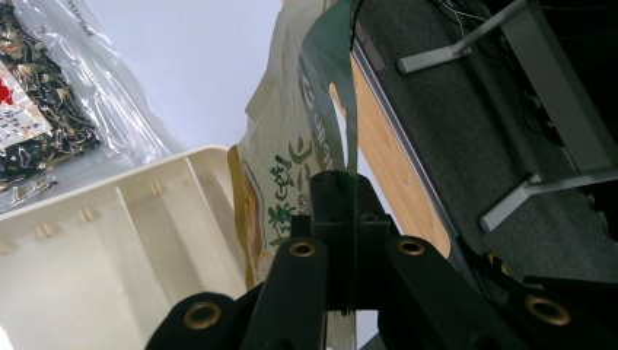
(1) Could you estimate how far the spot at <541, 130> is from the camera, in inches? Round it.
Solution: 70 inches
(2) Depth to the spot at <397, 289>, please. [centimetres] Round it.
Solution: 6 centimetres
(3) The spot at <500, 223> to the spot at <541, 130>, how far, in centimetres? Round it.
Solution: 70 centimetres
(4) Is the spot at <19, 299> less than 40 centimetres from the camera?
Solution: yep
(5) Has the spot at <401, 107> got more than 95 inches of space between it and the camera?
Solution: nope
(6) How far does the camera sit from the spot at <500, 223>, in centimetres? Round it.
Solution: 147 centimetres
